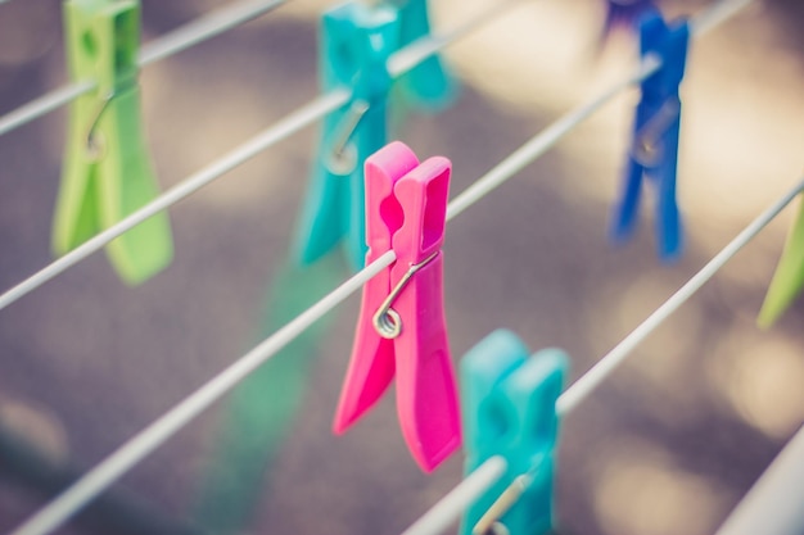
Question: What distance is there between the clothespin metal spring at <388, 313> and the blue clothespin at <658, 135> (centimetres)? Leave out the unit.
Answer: 11.7

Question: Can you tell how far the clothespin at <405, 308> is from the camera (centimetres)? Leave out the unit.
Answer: 33.9

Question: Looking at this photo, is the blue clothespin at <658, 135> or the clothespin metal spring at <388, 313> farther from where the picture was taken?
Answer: blue clothespin

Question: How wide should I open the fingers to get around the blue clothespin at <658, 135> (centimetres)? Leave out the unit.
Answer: 1.2

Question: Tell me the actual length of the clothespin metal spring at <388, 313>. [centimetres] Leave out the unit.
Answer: 2.3

